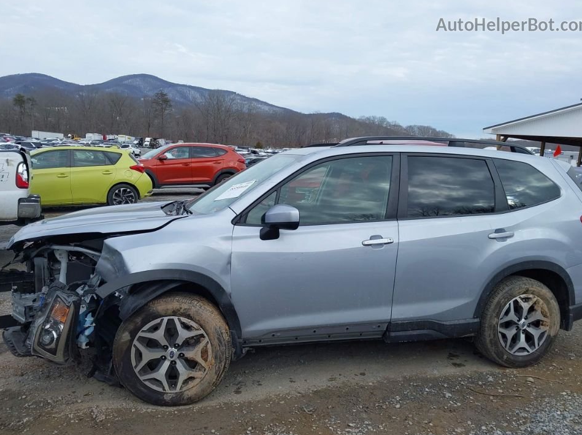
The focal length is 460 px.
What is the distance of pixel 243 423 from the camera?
2971mm

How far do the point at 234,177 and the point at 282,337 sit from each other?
5.13 ft

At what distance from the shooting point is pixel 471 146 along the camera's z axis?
3960 mm

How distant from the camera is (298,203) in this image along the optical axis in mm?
3410

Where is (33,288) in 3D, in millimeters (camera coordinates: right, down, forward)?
(-2082, 578, 3770)

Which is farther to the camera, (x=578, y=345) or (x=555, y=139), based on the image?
(x=555, y=139)

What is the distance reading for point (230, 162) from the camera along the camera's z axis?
16.1m

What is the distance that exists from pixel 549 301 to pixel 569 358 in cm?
71

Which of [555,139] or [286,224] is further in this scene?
[555,139]

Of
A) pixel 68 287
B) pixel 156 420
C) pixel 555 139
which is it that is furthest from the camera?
pixel 555 139

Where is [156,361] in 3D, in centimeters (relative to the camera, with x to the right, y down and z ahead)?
(-92, 99, 317)

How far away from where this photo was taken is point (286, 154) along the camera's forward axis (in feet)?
13.4

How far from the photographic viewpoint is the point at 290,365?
381cm

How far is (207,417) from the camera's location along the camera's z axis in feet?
9.95

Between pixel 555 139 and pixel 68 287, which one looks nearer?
pixel 68 287

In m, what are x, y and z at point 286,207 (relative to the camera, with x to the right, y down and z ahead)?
(-0.03, -0.07, 3.15)

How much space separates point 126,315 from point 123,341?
0.56ft

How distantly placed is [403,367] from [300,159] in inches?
74.9

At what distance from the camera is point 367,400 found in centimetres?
324

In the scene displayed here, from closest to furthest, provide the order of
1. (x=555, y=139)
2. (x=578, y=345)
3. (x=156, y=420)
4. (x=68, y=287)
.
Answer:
(x=156, y=420)
(x=68, y=287)
(x=578, y=345)
(x=555, y=139)

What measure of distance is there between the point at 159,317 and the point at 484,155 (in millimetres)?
2874

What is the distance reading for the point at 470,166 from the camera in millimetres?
3811

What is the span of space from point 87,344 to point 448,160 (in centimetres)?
312
